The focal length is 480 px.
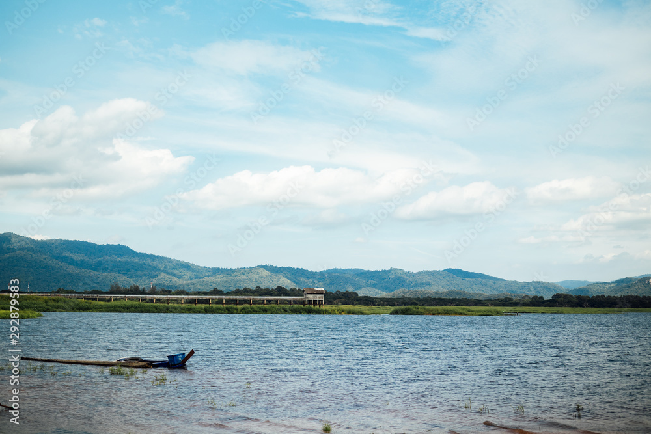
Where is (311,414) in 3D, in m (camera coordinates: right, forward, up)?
(-0.83, 28.50, -11.72)

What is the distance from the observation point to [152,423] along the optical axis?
25422mm

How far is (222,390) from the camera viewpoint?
34469 millimetres

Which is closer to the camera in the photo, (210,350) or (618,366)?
(618,366)

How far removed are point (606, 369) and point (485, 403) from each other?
74.4ft

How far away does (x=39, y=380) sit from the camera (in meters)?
36.0

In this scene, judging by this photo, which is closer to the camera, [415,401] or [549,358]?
[415,401]

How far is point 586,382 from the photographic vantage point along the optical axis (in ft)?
131

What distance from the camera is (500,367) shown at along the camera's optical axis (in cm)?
4900

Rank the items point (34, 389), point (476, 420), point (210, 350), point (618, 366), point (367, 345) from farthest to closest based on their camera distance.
point (367, 345), point (210, 350), point (618, 366), point (34, 389), point (476, 420)

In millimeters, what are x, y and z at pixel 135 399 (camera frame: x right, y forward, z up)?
(-12188, 30812, -11749)

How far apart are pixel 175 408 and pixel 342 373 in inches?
739

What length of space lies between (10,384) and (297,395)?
1999cm

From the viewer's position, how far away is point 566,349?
2571 inches

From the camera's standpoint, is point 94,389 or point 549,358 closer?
point 94,389

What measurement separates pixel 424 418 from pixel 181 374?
861 inches

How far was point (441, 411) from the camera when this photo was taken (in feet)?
97.8

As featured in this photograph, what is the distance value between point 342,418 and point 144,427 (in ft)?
35.4

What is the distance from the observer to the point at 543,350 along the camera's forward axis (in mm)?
64875

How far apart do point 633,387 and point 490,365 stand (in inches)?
587

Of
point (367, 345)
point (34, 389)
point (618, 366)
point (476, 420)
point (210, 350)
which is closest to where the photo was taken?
point (476, 420)

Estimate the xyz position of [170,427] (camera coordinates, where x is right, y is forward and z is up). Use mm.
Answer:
(-8005, 24734, -10874)

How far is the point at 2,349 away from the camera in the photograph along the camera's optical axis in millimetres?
51188
